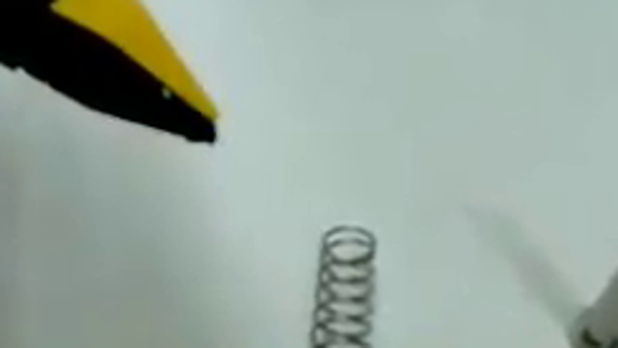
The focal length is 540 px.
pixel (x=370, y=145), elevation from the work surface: 0mm
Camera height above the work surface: 131mm
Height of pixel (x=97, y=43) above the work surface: 77mm
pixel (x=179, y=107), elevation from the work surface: 62mm
